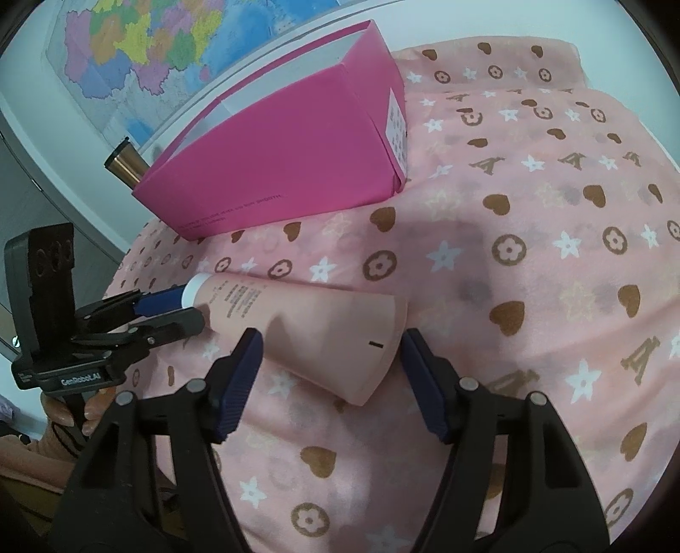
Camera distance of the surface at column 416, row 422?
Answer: 9.6 cm
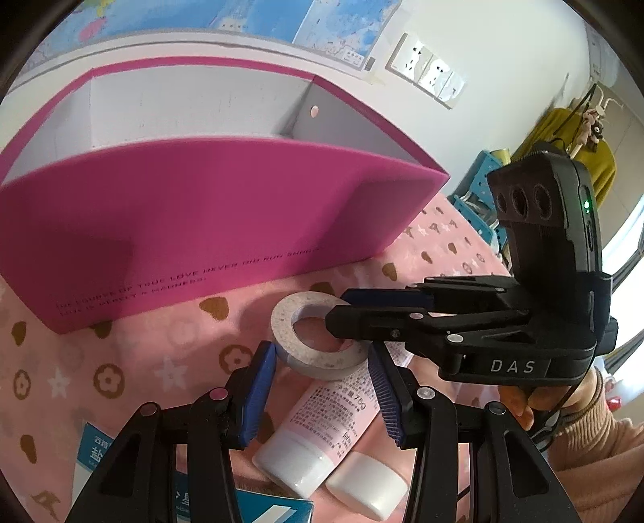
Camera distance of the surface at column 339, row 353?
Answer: 12.3 cm
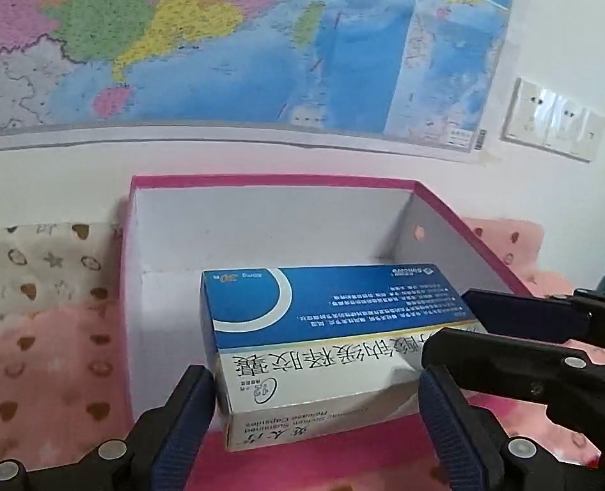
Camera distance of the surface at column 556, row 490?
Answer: 5.3 cm
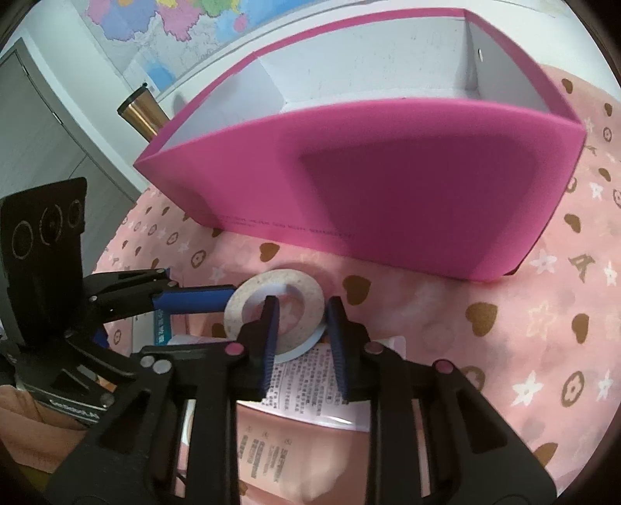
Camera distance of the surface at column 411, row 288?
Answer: 12.3 cm
